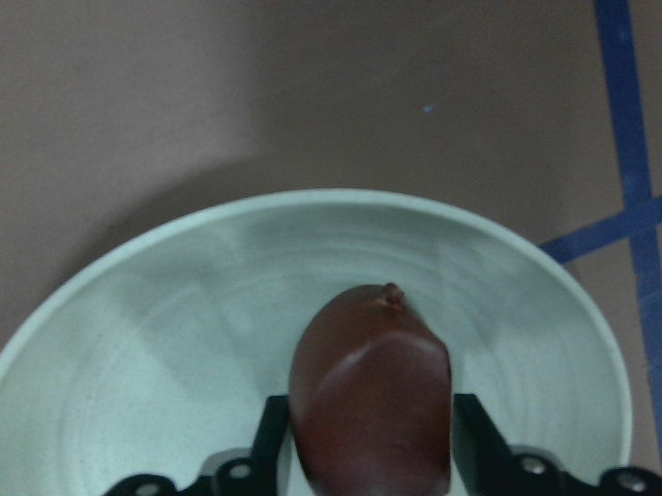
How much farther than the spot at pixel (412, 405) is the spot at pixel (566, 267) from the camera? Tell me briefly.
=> Approximately 3.5 centimeters.
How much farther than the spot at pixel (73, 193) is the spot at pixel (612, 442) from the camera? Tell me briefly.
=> Approximately 2.7 centimeters.
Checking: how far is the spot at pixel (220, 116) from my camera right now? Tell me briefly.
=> Somewhere near 12.7 centimeters.
